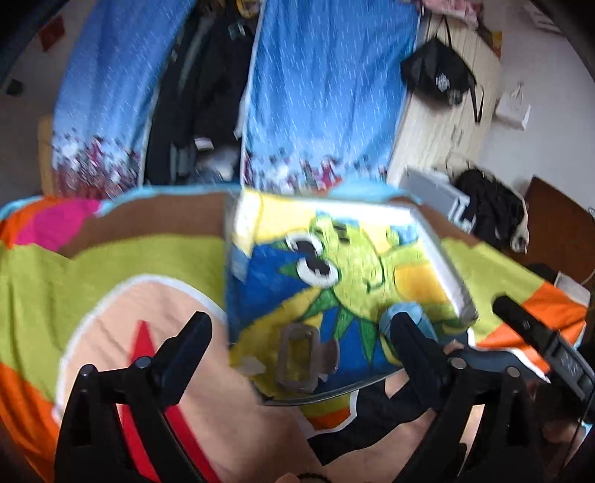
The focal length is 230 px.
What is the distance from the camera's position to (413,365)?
79mm

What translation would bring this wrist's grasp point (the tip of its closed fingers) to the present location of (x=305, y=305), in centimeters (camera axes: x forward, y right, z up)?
(11.2, 0.7, -2.5)

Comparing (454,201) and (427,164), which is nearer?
(454,201)

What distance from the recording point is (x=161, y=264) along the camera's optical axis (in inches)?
8.43

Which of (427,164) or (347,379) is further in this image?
(427,164)

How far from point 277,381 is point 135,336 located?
0.451 ft

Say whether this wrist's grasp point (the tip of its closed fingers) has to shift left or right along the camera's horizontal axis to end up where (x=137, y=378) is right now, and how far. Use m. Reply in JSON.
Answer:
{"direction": "left", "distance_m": 0.055}

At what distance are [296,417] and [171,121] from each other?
0.949m

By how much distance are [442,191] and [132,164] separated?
125.2cm

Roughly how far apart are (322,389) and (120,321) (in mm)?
202

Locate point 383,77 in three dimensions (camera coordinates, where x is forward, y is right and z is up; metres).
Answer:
(0.681, 0.346, 0.701)

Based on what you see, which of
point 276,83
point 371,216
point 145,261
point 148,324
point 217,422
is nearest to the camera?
point 217,422

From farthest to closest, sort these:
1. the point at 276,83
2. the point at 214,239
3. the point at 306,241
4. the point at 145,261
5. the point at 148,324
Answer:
the point at 276,83, the point at 306,241, the point at 214,239, the point at 145,261, the point at 148,324

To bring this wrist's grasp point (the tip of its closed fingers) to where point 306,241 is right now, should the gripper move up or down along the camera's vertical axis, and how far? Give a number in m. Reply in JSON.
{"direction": "up", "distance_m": 0.047}

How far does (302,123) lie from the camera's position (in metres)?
0.795

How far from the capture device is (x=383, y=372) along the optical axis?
0.204 m

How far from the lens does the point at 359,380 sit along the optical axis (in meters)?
0.193

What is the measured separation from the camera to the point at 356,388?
0.173 metres

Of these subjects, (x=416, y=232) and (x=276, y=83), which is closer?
(x=416, y=232)

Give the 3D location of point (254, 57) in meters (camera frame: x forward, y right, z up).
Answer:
(0.592, -0.160, 0.698)

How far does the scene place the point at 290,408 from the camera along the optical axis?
0.178 m

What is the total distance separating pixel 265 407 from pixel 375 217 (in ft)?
1.085

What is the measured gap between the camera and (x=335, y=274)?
281mm

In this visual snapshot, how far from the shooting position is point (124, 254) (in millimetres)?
212

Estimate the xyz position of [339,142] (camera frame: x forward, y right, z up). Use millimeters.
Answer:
(830, 162, 431)

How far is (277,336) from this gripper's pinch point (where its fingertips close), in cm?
9.4

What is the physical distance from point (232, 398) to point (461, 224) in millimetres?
944
